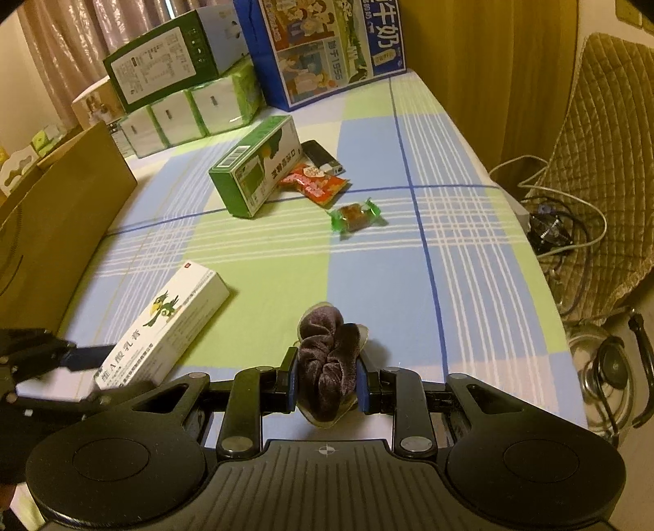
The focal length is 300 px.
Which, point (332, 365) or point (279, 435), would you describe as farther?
point (279, 435)

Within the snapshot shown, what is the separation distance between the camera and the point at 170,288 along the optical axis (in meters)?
0.213

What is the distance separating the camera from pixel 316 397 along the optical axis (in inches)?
4.79

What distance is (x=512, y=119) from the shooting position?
598 mm

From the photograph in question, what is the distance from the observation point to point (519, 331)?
0.559ft

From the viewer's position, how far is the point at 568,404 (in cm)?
13.2

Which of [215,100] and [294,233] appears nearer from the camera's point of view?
[294,233]

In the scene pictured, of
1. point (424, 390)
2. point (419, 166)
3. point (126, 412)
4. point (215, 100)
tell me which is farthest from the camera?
point (215, 100)

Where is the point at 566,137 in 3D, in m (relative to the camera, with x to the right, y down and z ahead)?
(0.572, -0.345, 0.499)

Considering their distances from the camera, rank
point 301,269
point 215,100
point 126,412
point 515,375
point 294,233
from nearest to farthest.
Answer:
1. point 126,412
2. point 515,375
3. point 301,269
4. point 294,233
5. point 215,100

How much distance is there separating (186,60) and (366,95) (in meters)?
0.301

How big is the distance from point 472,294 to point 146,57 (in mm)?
549

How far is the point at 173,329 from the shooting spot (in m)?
0.193

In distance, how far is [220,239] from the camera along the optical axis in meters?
0.279

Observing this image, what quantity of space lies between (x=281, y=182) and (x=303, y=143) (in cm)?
8.7

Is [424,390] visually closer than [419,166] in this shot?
Yes

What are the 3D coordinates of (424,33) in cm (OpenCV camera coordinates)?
(20.6, -52.3, 45.8)

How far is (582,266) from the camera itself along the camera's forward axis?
1.680ft

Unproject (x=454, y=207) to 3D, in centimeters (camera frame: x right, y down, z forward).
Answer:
(11.4, -6.6, 25.0)

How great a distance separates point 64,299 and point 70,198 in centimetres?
12.6

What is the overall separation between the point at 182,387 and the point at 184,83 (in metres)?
0.491

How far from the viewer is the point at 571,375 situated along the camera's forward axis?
0.465 ft

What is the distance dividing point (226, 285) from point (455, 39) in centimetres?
67.2
